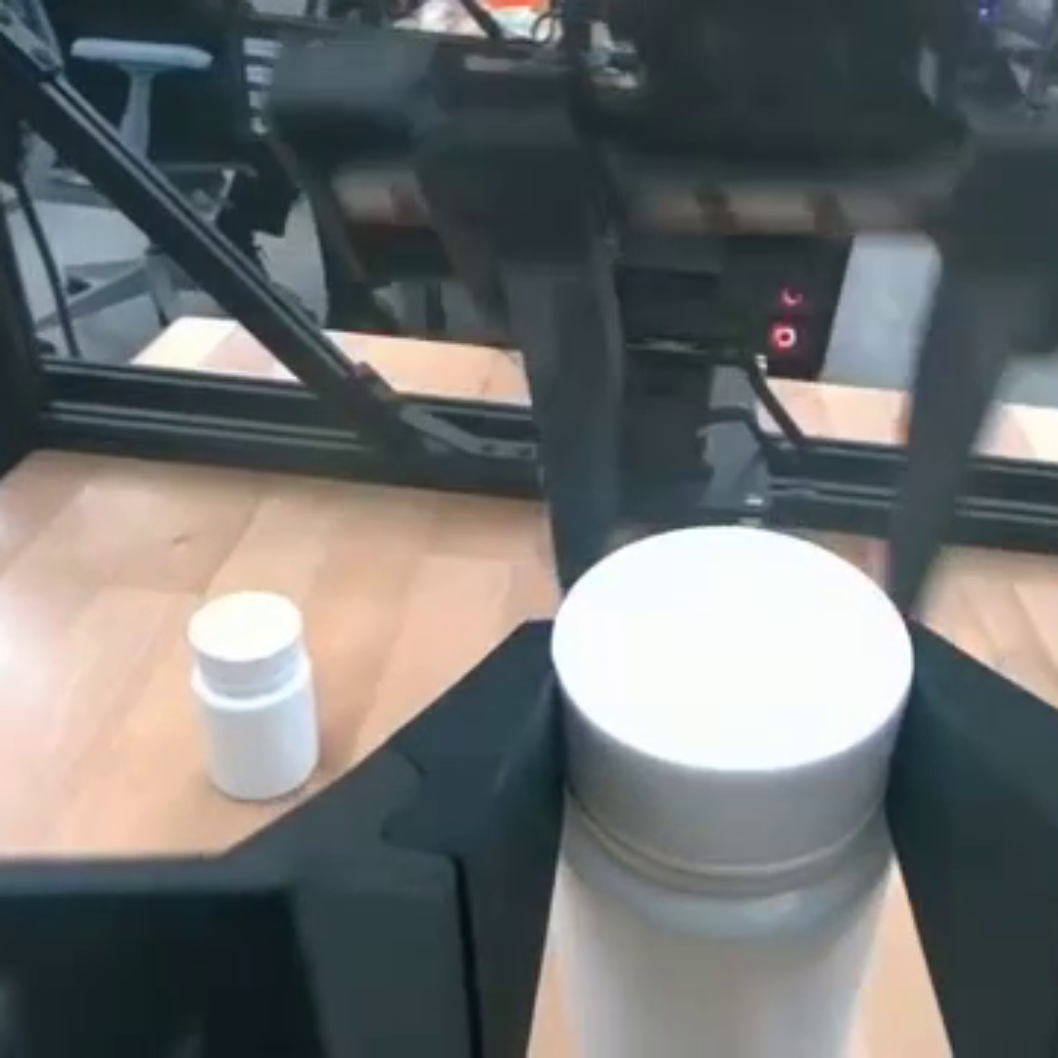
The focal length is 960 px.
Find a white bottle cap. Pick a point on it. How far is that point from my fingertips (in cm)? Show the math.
Where the fingertips would meet: pixel (714, 694), depth ≈ 10.9 cm
White bottle cap: pixel (733, 648), depth ≈ 9.4 cm
Forward = object depth - fingertip depth = 9.4 - 10.9 = -1.5 cm
Right of the fingertips ≈ 0.0 cm
Down from the fingertips ≈ -0.7 cm
Straight-line distance = √(forward² + right² + down²) = √((-1.5)² + 0.0² + (-0.7)²) = 1.7 cm
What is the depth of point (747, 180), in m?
0.175
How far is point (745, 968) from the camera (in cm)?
9.3
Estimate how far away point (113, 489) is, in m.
0.507
